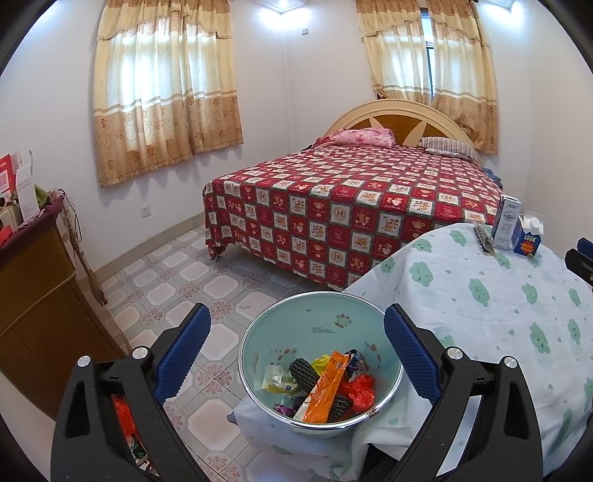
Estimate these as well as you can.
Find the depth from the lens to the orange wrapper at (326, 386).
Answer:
0.31 metres
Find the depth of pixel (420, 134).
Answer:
2.05 metres
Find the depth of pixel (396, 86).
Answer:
1.97 metres
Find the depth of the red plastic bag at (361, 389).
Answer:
0.30 metres
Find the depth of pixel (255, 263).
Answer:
1.51 metres
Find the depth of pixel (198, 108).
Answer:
1.68 metres
